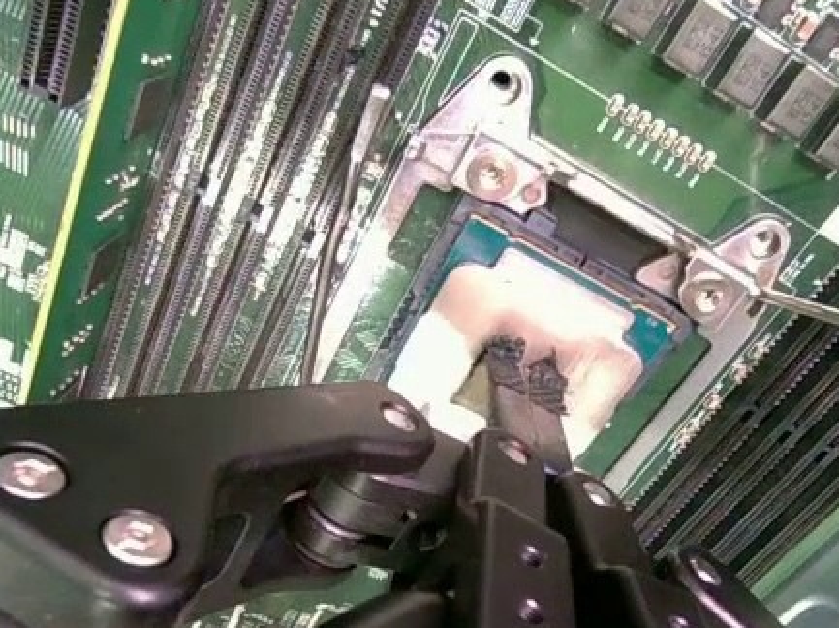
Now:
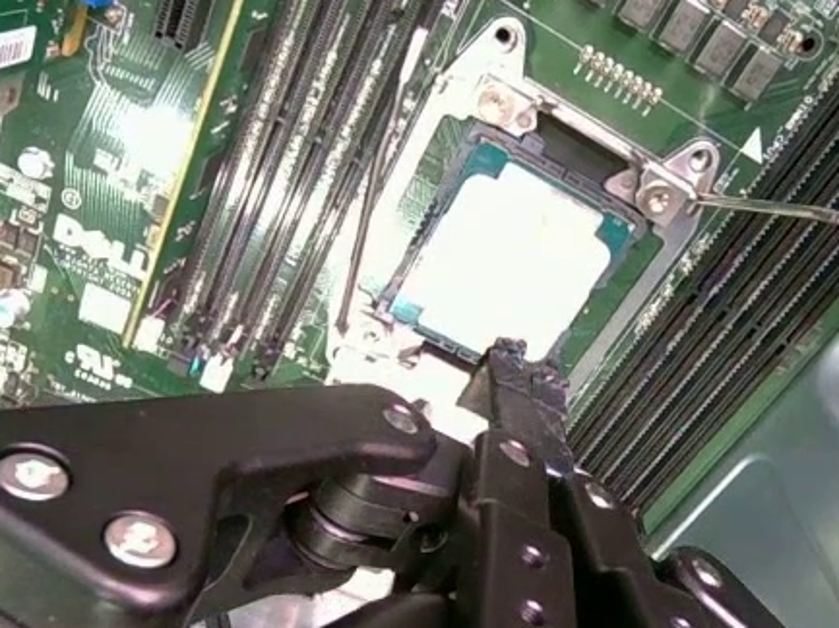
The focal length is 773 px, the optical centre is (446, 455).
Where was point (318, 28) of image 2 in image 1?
[248, 72]
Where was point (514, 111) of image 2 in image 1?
[517, 182]
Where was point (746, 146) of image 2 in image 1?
[826, 226]
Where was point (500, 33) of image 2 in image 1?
[498, 78]
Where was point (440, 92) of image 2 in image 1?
[417, 155]
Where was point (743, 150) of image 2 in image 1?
[821, 230]
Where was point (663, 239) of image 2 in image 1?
[711, 341]
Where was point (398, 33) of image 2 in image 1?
[357, 79]
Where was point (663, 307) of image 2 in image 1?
[707, 421]
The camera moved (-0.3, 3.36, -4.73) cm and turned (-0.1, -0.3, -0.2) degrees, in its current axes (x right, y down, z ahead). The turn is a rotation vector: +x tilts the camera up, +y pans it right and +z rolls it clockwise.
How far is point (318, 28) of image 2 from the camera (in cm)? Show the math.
Match in image 1: (248, 72)
Lens distortion: small
Without the rotation = (248, 72) rotated by (0.1, 0.3, 0.2) degrees = (253, 70)
Parallax in x = 253 - 318 = -65 px
Pixels from centre = 253 - 446 = -193 px
Depth = (focal length × move right - pixels from centre × move ahead) / parallax = (773 × (-0.3) - (-193) × (-4.73)) / (-65) = (-231.9 - 912.89) / (-65) = -1144.79 / (-65) = 17.6 cm
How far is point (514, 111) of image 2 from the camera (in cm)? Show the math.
Match in image 1: (517, 182)
Lens distortion: small
Without the rotation = (517, 182) rotated by (0.1, 0.3, 0.2) degrees = (522, 181)
Parallax in y = 181 - 111 = 70 px
Pixels from centre = 181 - 455 = -274 px
Depth = (focal length × move down - pixels from centre × move ahead) / parallax = (773 × 3.36 - (-274) × (-4.73)) / 70 = (2597.28 - 1296.02) / 70 = 1301.26 / 70 = 18.6 cm
